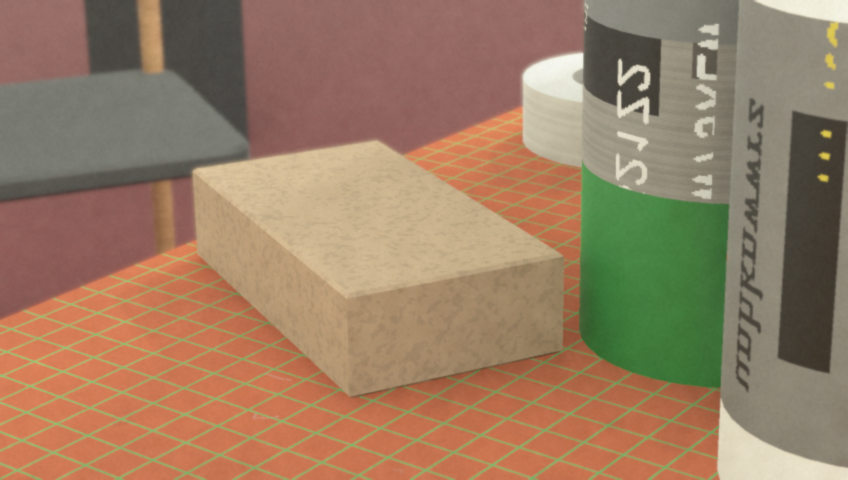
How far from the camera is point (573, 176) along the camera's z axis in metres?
0.498

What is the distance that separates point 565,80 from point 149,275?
150 mm

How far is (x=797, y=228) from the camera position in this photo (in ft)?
0.964

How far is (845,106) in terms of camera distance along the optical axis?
28.2 centimetres

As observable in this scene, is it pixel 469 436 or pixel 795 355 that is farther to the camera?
pixel 469 436

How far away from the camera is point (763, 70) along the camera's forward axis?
0.293 metres

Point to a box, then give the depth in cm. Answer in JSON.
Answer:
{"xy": [378, 266], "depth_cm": 37.1}

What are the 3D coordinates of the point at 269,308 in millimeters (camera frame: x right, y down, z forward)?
(-35, 15, 400)

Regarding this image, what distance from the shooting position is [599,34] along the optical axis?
1.184 ft

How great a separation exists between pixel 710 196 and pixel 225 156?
1.803 m

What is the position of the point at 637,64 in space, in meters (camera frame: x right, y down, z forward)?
(0.042, -0.035, 0.352)

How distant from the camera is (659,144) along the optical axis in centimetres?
35.4

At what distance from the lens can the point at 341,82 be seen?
4.151m

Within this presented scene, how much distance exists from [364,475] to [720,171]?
92 mm

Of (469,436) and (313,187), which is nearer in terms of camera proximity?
(469,436)

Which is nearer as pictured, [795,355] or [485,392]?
[795,355]

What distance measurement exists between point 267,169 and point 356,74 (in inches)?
149.74

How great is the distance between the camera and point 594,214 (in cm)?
37.5
